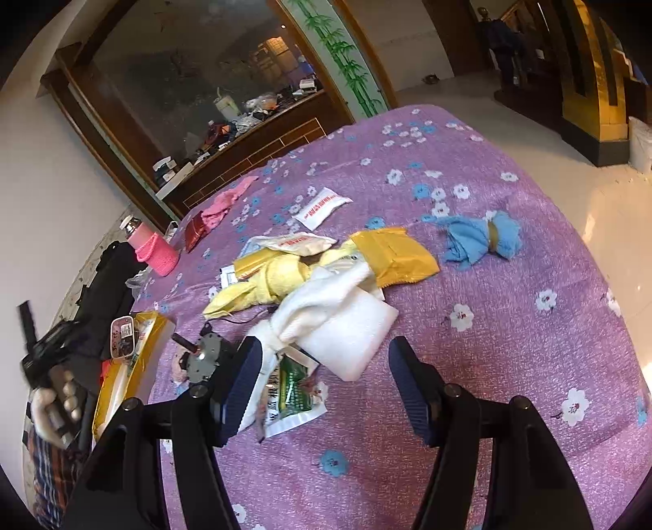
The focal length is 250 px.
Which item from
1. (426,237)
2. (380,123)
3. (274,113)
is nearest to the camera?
(426,237)

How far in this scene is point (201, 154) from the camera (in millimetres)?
1281

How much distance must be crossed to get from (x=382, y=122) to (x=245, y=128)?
0.82 m

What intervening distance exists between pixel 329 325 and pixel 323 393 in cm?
5.9

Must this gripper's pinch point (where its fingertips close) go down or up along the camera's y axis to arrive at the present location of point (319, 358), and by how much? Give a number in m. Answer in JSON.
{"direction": "down", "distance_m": 0.030}

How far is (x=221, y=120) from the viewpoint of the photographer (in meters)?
1.16

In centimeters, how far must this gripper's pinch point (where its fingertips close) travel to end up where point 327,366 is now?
6.8

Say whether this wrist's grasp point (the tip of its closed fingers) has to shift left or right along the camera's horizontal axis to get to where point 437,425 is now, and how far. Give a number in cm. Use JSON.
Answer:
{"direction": "right", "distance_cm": 3.4}

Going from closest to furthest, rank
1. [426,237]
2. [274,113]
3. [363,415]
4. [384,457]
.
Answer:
1. [384,457]
2. [363,415]
3. [426,237]
4. [274,113]

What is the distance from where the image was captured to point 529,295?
149mm

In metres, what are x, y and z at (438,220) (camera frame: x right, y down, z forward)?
(0.121, -0.058, 0.246)

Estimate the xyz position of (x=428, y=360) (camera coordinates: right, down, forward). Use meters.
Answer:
(0.076, 0.064, 0.168)

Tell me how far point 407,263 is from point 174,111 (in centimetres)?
165.5

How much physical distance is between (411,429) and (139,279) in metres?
1.29

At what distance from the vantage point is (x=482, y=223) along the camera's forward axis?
180 millimetres

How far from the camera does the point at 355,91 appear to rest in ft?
3.38

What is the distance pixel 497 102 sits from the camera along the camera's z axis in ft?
5.95

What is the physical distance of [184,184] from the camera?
4.186 feet

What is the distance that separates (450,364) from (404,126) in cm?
49.5

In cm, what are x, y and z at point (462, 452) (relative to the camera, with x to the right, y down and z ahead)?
(3.6, 4.6, 4.5)

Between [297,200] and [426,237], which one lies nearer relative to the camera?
[426,237]

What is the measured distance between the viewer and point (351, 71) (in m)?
0.94

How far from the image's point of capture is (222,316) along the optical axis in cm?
32.1

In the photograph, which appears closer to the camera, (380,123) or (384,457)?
(384,457)

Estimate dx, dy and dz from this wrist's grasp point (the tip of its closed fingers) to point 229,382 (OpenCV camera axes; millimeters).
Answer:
(-36, 2, -50)

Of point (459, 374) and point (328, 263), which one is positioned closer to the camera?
point (459, 374)

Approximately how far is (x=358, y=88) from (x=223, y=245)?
3.636 ft
